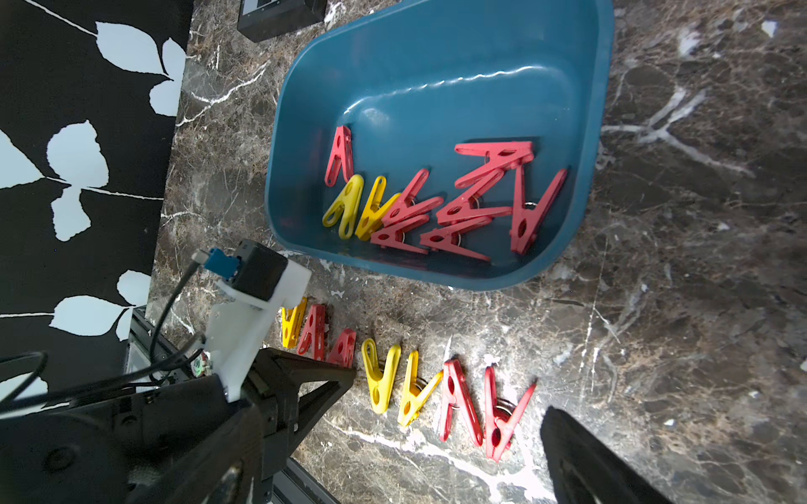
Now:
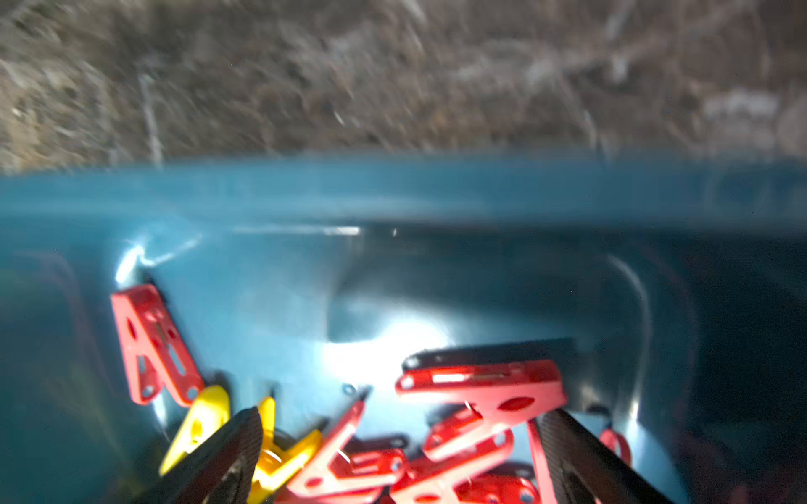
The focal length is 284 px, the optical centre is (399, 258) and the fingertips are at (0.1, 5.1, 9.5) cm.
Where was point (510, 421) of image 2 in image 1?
[501, 161]
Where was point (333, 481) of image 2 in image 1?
[405, 208]
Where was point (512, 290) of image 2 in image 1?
[514, 102]
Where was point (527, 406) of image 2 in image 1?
[512, 153]
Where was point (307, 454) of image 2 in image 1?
[394, 199]
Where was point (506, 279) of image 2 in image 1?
[511, 97]
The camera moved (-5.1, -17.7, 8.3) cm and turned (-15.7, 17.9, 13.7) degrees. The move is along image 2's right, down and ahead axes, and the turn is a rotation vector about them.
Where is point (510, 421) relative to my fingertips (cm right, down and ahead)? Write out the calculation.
Match in image 1: (501, 161)
Lens distortion: small
Corrected for the turn = (501, 161) rotated by (15.7, -17.9, -13.7) degrees = (379, 57)
Shift in y = 57 − 421 = -364 px
Pixels from centre = 57 − 258 = -201 px
Depth = (focal length × move down − pixels from centre × move ahead) / shift = (284 × (-17.7) − (-201) × 8.3) / (-364) = (-5026.8 − (-1668.3)) / (-364) = -3358.5 / (-364) = 9.2 cm
Right of the camera ≈ 3.6 cm
Down from the camera ≈ 4.9 cm
From the fingertips = (right, down, depth) − fingertips = (3.6, 4.9, 9.2) − (0.1, 5.1, 9.5) = (3.5, -0.2, -0.3) cm
Between the fingers? maybe
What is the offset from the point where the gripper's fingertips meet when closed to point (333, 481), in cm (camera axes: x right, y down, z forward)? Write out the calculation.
Match in image 1: (405, 208)
Lens distortion: small
Corrected for the turn = (405, 208) rotated by (15.7, -17.9, -13.7) degrees = (286, 128)
Shift in y = 128 − 481 = -353 px
Pixels from centre = 128 − 258 = -130 px
Depth = (focal length × move down − pixels from centre × move ahead) / shift = (284 × (-17.7) − (-130) × 8.3) / (-353) = (-5026.8 − (-1079)) / (-353) = -3947.8 / (-353) = 11.2 cm
Right of the camera ≈ -2.6 cm
Down from the camera ≈ 8.2 cm
From the fingertips = (right, down, depth) − fingertips = (-2.6, 8.2, 11.2) − (0.1, 5.1, 9.5) = (-2.7, 3.1, 1.7) cm
Between the fingers? no
